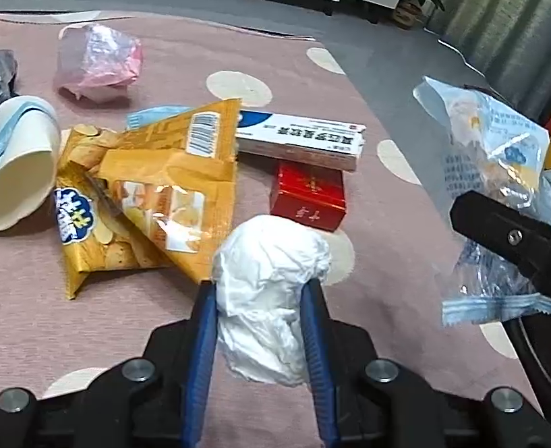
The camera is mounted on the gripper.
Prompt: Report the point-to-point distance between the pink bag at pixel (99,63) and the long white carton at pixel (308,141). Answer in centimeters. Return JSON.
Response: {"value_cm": 18.4}

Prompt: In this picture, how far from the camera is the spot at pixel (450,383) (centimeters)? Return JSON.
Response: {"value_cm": 26.9}

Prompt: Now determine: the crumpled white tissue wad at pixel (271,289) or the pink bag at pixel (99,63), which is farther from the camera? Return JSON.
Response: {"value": "pink bag"}

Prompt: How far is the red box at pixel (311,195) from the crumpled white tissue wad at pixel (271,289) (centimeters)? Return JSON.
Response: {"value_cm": 21.1}

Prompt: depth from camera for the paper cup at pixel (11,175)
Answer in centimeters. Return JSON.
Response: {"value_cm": 19.8}

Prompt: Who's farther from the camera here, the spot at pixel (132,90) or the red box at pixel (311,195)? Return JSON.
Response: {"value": "spot at pixel (132,90)"}

